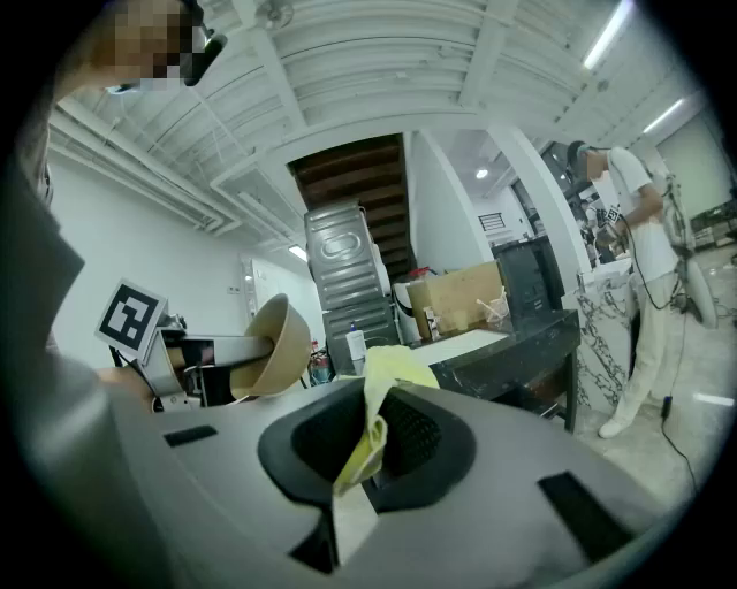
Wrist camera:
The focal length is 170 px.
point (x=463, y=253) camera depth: 1.43 m
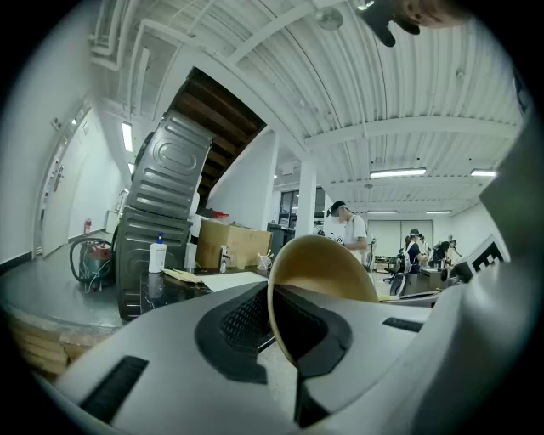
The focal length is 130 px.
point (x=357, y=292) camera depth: 0.12 m
